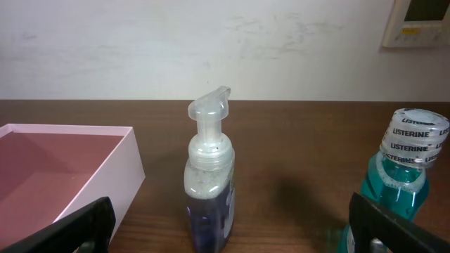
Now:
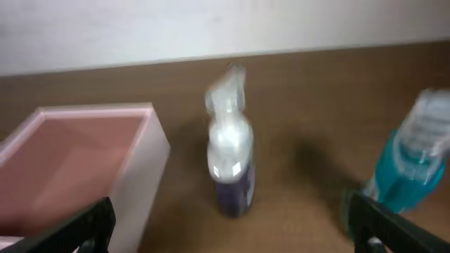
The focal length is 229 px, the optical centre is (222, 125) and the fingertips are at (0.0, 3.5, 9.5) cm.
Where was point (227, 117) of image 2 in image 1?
[209, 127]
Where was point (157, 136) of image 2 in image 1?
[132, 159]
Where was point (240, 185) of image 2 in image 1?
[218, 207]
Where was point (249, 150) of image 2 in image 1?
[230, 167]
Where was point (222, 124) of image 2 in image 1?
[203, 134]
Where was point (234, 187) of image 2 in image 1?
[211, 212]
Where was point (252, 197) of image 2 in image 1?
[230, 229]
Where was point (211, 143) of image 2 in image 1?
[189, 157]
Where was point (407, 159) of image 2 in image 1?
[392, 171]
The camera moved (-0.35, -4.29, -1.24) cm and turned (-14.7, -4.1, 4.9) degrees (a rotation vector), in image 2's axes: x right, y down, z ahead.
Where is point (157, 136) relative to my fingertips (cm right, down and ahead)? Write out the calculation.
Same point in image 1: (132, 159)
Lens distortion: small
Without the rotation = (132, 159) rotated by (14.7, 4.1, -4.9) degrees = (152, 106)
Parallax in y = 106 - 136 = -30 px
Pixels from centre = 106 - 125 = -19 px
Depth = (focal length · move down - pixels from centre · move ahead) / parallax = (229 · (-4.29) - (-19) · (-1.24)) / (-30) = (-982.41 - 23.56) / (-30) = -1005.97 / (-30) = 33.5 cm
Right of the camera = (x - centre x) · depth / focal length = (157 - 222) · 33.5 / 229 = -9.5 cm
Down from the camera = (y - centre y) · depth / focal length = (136 - 125) · 33.5 / 229 = 1.6 cm
Offset = (right, down, depth) - fingertips = (-9.5, 1.6, 33.5) - (0.0, 3.5, 9.5) = (-9.5, -1.9, 24.0) cm
Would the fingertips close on that exact spot? no
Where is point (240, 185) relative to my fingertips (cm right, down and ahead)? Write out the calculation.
Same point in image 1: (218, 207)
Lens distortion: small
Without the rotation = (218, 207) rotated by (14.7, 4.1, -4.9) degrees = (238, 145)
Parallax in y = 145 - 185 = -40 px
Pixels from centre = 145 - 125 = 20 px
Depth = (focal length · move down - pixels from centre · move ahead) / parallax = (229 · (-4.29) - 20 · (-1.24)) / (-40) = (-982.41 - (-24.8)) / (-40) = -957.61 / (-40) = 23.9 cm
Right of the camera = (x - centre x) · depth / focal length = (240 - 222) · 23.9 / 229 = 1.9 cm
Down from the camera = (y - centre y) · depth / focal length = (185 - 125) · 23.9 / 229 = 6.3 cm
Offset = (right, down, depth) - fingertips = (1.9, 6.3, 23.9) - (0.0, 3.5, 9.5) = (1.9, 2.8, 14.4) cm
Would the fingertips close on that exact spot? no
